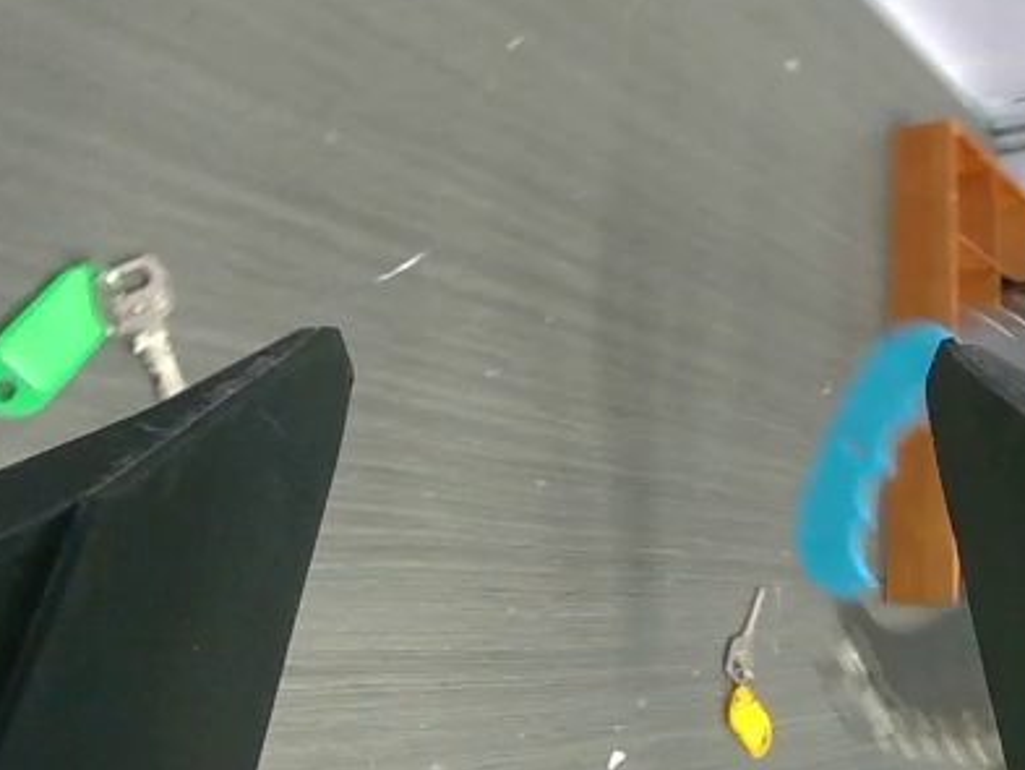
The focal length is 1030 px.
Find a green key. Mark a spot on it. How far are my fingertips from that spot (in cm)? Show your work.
Where the fingertips would meet: at (634, 354), depth ~ 14.9 cm
Green key: at (61, 330), depth ~ 28.8 cm
Ahead = object depth - fingertip depth = 28.8 - 14.9 = 13.9 cm
Right of the fingertips ~ -16.5 cm
Down from the fingertips ~ 0.9 cm
Distance = sqrt(ahead**2 + right**2 + down**2) = sqrt(13.9**2 + (-16.5)**2 + 0.9**2) = 21.6 cm
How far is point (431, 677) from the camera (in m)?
0.378
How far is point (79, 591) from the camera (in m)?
0.079
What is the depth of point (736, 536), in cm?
54.9
